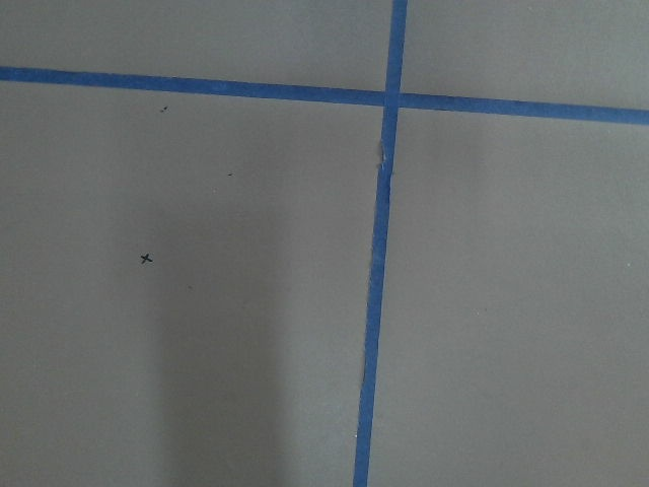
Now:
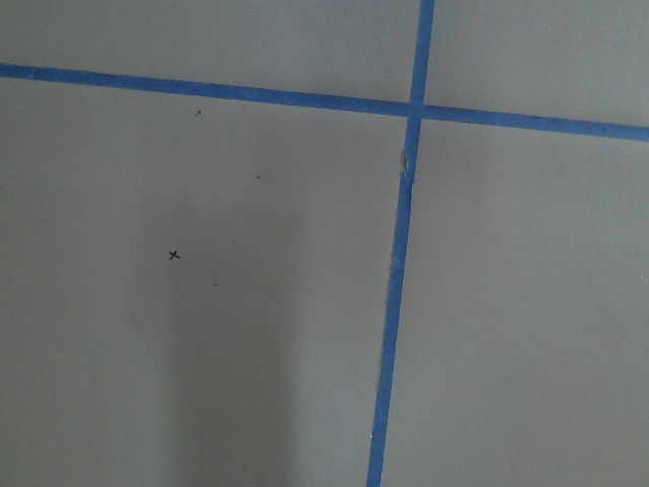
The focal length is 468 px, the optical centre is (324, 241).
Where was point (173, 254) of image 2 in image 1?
[145, 257]
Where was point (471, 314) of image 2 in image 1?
[454, 308]
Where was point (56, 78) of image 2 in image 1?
[12, 77]
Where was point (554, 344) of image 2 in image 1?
[540, 336]
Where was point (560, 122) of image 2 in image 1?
[543, 106]
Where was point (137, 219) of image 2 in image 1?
[106, 223]
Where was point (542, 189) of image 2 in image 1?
[525, 177]
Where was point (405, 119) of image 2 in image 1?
[381, 108]
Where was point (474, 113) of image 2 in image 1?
[453, 100]
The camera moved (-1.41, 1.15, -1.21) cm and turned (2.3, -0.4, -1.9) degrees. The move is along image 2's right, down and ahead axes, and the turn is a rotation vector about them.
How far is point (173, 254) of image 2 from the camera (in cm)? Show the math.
In image 1: (145, 257)
Lens distortion: small
Corrected for the turn = (145, 257) rotated by (-2.3, 0.4, 1.9) degrees = (148, 270)
Disparity in x = 148 - 173 = -25 px
Pixels from centre = 148 - 324 = -176 px
Depth = (focal length * move right - pixels from centre * move ahead) / disparity = (468 * (-1.41) - (-176) * (-1.21)) / (-25) = (-659.88 - 212.96) / (-25) = -872.84 / (-25) = 34.9 cm
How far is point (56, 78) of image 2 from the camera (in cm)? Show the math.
In image 1: (12, 77)
Lens distortion: small
Corrected for the turn = (12, 77) rotated by (-2.3, 0.4, 1.9) degrees = (26, 89)
Disparity in x = 26 - 56 = -30 px
Pixels from centre = 26 - 324 = -298 px
Depth = (focal length * move right - pixels from centre * move ahead) / disparity = (468 * (-1.41) - (-298) * (-1.21)) / (-30) = (-659.88 - 360.58) / (-30) = -1020.46 / (-30) = 34.0 cm
